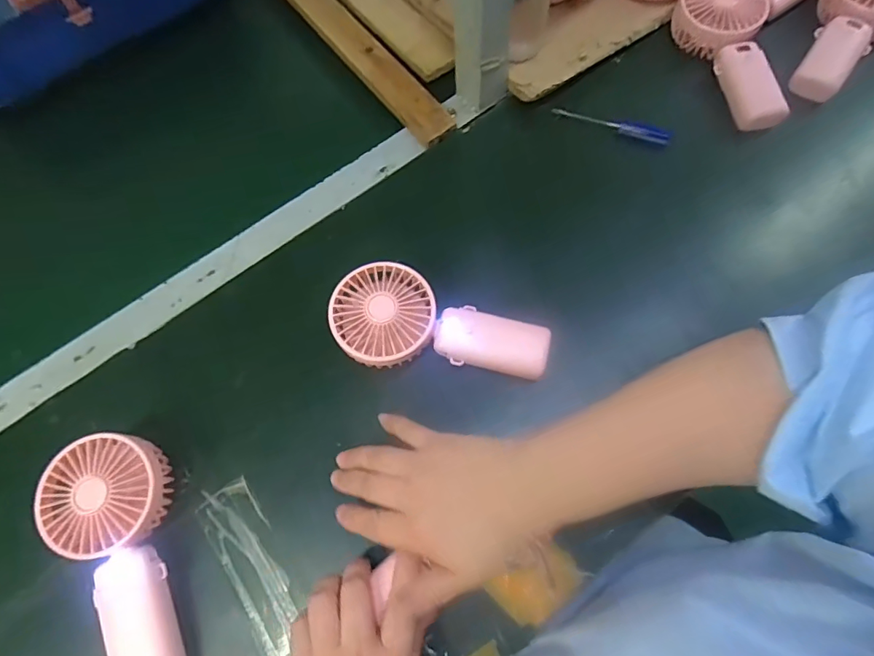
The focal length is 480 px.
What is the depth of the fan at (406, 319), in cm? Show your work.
Opposite edges: (328, 314), (550, 331)
Real size parallel to the image plane: about 19.1 cm
Size in the image = sqrt((550 - 328)^2 + (331 - 314)^2) = 223 px
Distance from the camera = focal length * real size / size in the image = 480 * 19.1 / 223 = 41.1 cm
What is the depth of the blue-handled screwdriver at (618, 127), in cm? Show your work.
Opposite edges: (552, 109), (670, 140)
Real size parallel to the image plane: about 12.7 cm
Size in the image = sqrt((670 - 552)^2 + (140 - 109)^2) = 122 px
Distance from the camera = focal length * real size / size in the image = 480 * 12.7 / 122 = 50.0 cm
